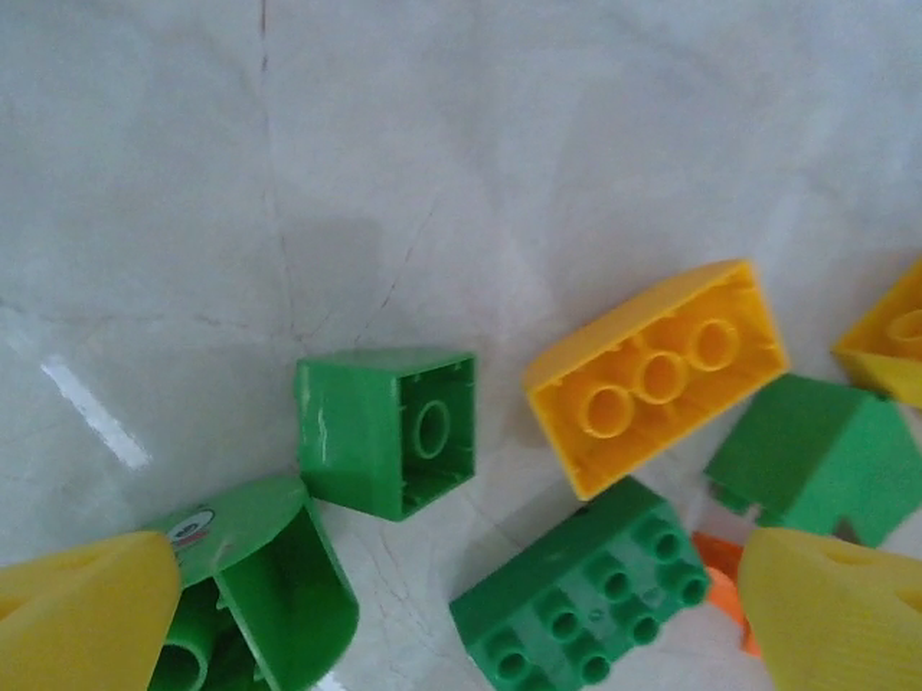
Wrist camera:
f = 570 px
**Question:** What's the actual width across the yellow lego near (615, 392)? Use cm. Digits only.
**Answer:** 3.6

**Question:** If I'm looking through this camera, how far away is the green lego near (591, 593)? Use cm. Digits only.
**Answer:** 14.3

